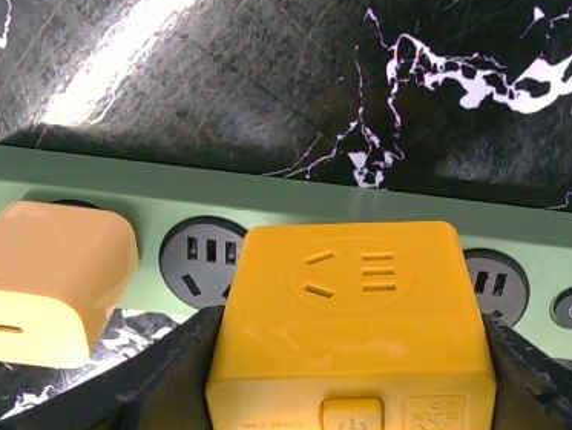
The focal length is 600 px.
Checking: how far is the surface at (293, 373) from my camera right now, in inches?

4.6 inches.

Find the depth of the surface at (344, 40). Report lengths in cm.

19.6 centimetres.

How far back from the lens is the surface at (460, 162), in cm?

20.8 centimetres.

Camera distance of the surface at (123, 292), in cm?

21.6 centimetres.

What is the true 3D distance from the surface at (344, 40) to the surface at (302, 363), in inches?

4.6 inches.

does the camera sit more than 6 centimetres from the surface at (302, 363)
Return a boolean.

True

